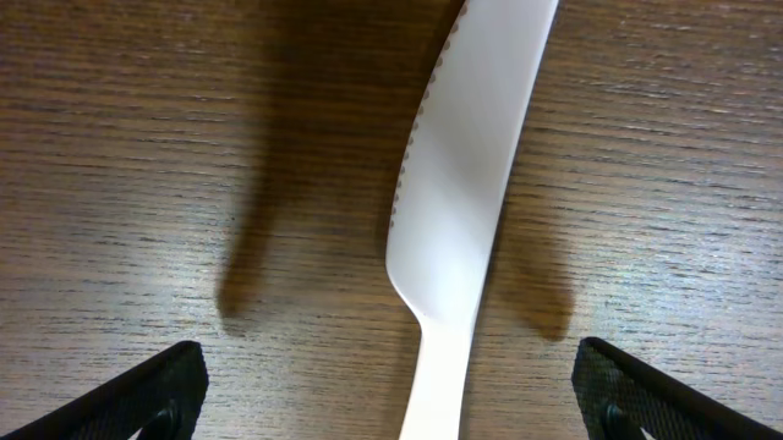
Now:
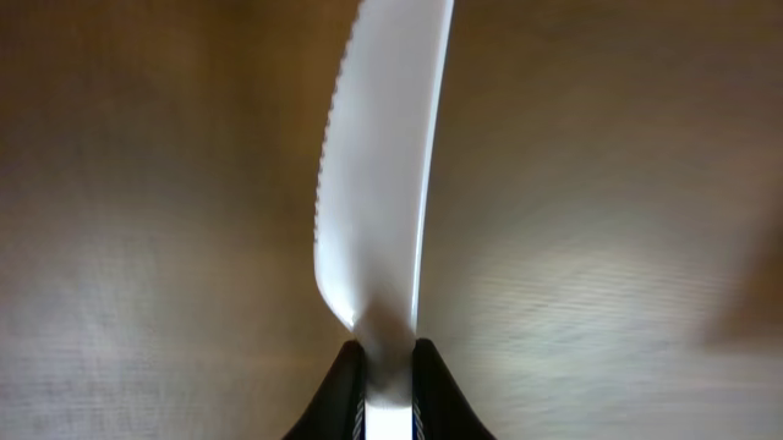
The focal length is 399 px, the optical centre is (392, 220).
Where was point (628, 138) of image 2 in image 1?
out of view
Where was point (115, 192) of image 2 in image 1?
[127, 54]
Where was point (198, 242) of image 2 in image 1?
[242, 126]
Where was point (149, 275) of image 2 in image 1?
[186, 177]
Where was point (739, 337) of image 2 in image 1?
out of view
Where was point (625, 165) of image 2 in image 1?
out of view
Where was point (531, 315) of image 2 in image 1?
[733, 238]
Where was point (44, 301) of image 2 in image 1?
[74, 212]
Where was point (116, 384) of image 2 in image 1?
[169, 317]
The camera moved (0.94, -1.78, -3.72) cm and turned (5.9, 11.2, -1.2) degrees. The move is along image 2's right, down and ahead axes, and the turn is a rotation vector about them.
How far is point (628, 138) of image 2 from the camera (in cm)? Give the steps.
In image 1: out of view, so can't triangulate
Estimated depth ~ 11.8 cm
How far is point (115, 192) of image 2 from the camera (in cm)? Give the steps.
In image 1: (127, 54)
Lens distortion: small
Corrected for the turn = (127, 54) rotated by (-5.9, -11.2, 1.2) degrees = (15, 70)
Parallax in y = 70 - 192 = -122 px
Pixels from centre = 70 - 220 = -150 px
Depth = (focal length * move down - pixels from centre * move ahead) / parallax = (399 * (-1.78) - (-150) * (-3.72)) / (-122) = (-710.22 - 558) / (-122) = -1268.22 / (-122) = 10.4 cm
